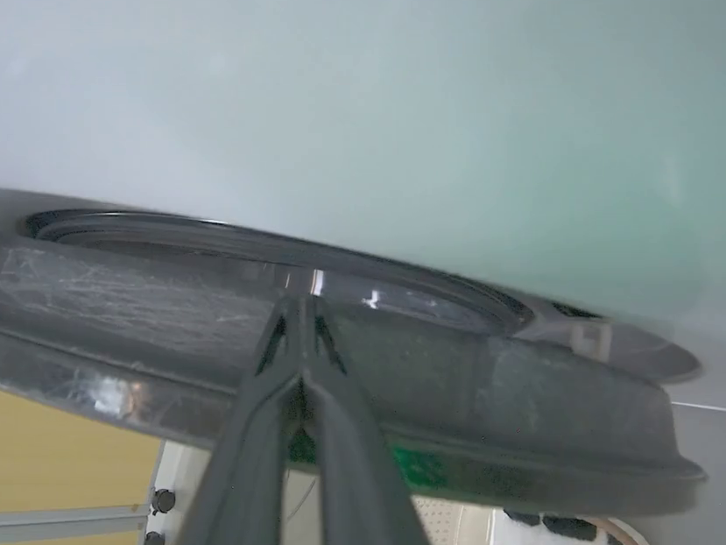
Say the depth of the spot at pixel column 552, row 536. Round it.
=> 49 centimeters
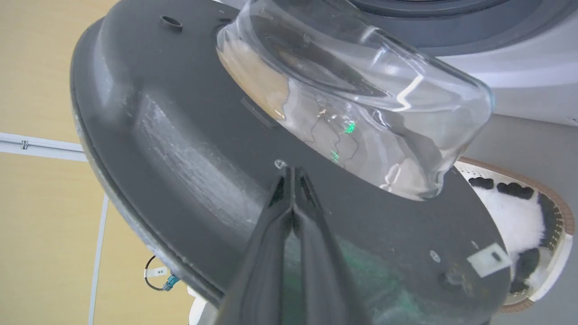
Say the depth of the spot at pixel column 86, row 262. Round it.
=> 96 centimeters
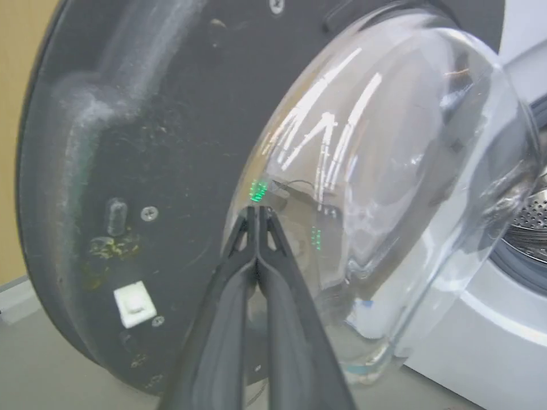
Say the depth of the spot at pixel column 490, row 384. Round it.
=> 53 centimeters
